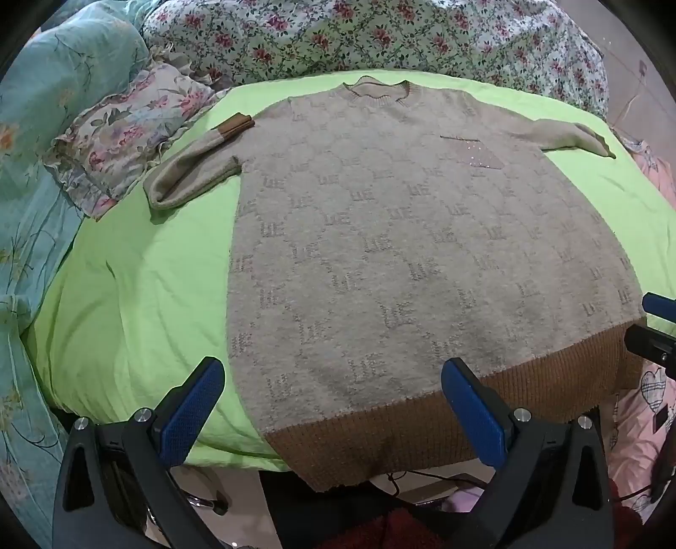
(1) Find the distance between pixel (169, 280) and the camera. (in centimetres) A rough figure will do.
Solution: 24
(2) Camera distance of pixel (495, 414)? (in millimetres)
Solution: 63
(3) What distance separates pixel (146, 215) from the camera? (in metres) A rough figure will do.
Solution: 0.32
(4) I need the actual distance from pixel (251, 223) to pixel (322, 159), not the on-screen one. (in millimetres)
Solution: 133
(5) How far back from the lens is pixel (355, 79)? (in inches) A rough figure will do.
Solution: 17
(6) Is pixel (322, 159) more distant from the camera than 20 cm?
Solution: Yes
